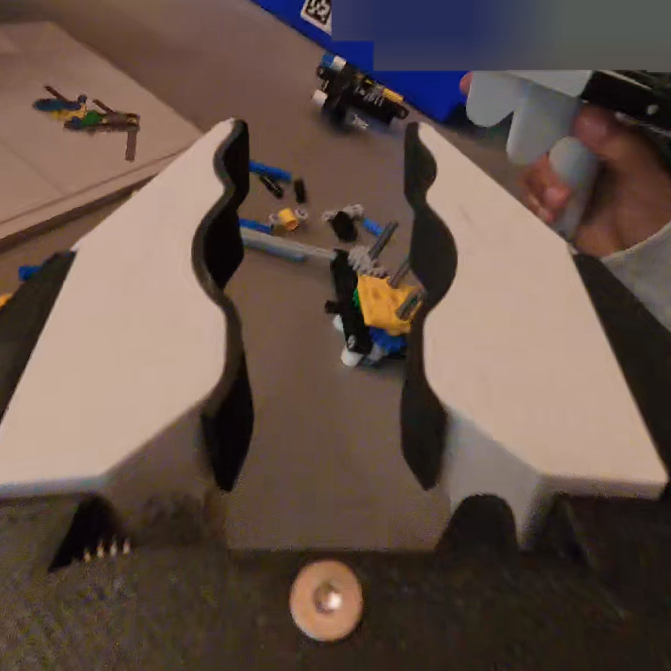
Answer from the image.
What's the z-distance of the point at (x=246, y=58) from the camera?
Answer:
Around 39.4 centimeters.
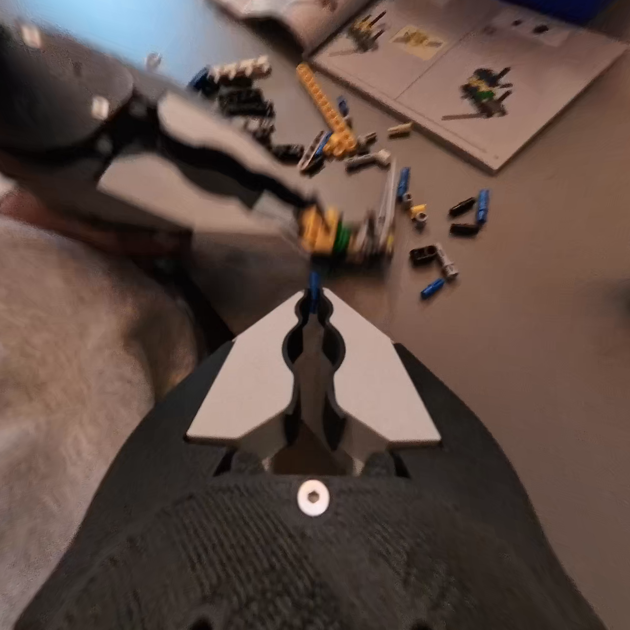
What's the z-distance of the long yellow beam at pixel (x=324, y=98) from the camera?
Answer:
Around 21.2 centimeters.
